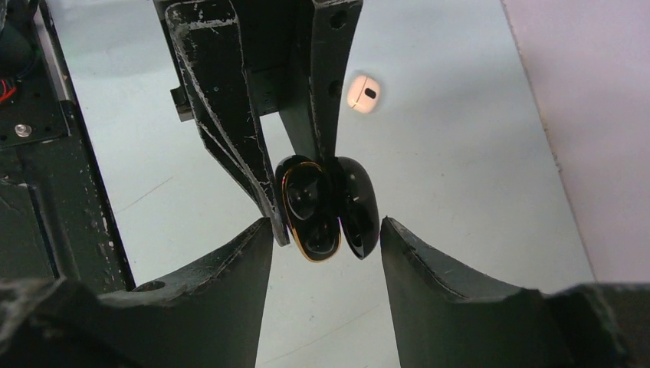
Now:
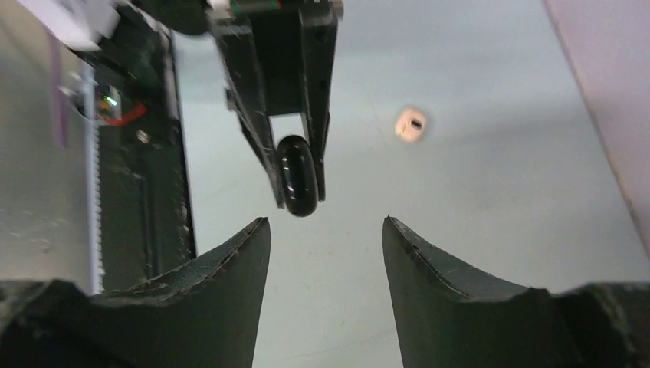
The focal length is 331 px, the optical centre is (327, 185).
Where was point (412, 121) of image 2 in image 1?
[366, 89]
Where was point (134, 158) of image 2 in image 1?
[12, 160]
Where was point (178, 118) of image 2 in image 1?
[70, 100]
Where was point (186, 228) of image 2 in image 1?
[110, 244]
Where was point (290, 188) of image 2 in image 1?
moved
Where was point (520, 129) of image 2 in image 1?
[467, 91]
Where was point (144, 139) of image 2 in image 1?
[23, 133]
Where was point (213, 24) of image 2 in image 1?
moved
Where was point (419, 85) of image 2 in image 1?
[368, 45]
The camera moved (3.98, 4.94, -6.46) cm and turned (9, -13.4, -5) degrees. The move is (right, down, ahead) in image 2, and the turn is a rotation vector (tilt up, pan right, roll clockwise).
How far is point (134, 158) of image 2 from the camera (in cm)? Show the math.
Same point in image 1: (12, 160)
Lens distortion: small
Corrected for the turn = (12, 160) rotated by (-9, 13.4, 5) degrees = (136, 192)
Parallax in y = 192 - 158 = 34 px
Pixels from centre = 192 - 185 = 7 px
Depth = (focal length * move down - pixels from centre * move ahead) / parallax = (331 * 4.94 - 7 * (-6.46)) / 34 = (1635.14 - (-45.22)) / 34 = 1680.36 / 34 = 49.4 cm
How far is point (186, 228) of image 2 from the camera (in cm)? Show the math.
Same point in image 1: (110, 244)
Lens distortion: small
Corrected for the turn = (110, 244) rotated by (-9, 13.4, 5) degrees = (196, 275)
Parallax in y = 275 - 228 = 47 px
Pixels from centre = 275 - 185 = 90 px
Depth = (focal length * move down - pixels from centre * move ahead) / parallax = (331 * 4.94 - 90 * (-6.46)) / 47 = (1635.14 - (-581.4)) / 47 = 2216.54 / 47 = 47.2 cm
